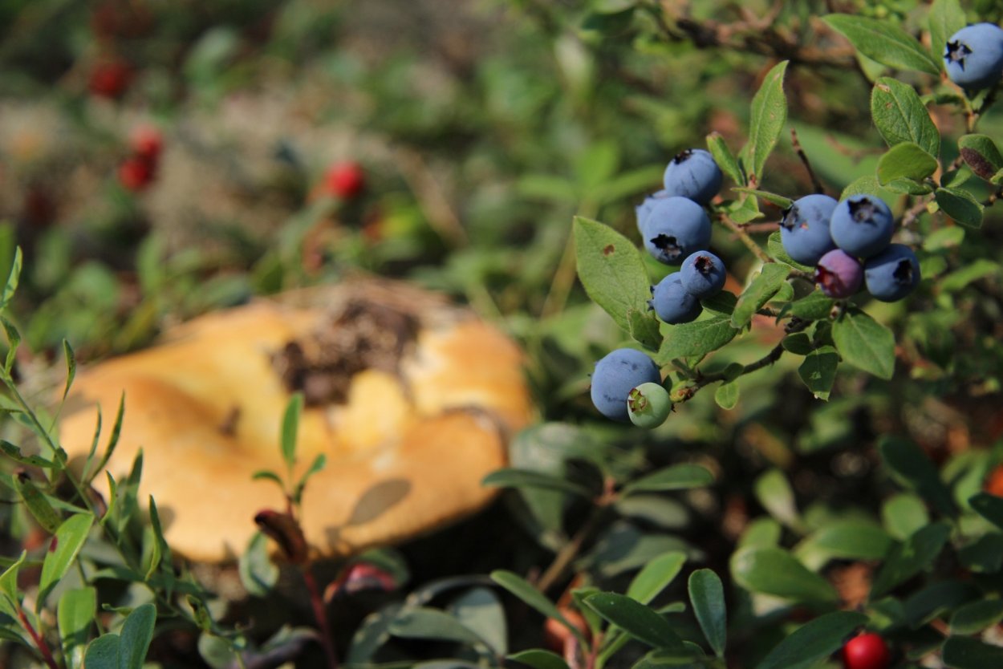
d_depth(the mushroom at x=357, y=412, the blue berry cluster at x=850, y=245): 5 inches.
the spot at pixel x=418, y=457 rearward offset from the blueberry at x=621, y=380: 3 inches.
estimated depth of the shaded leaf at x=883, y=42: 7 inches.
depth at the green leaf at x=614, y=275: 7 inches.
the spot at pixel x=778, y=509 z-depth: 10 inches.
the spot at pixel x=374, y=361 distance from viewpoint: 11 inches.
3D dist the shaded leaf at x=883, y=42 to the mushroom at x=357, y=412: 5 inches.
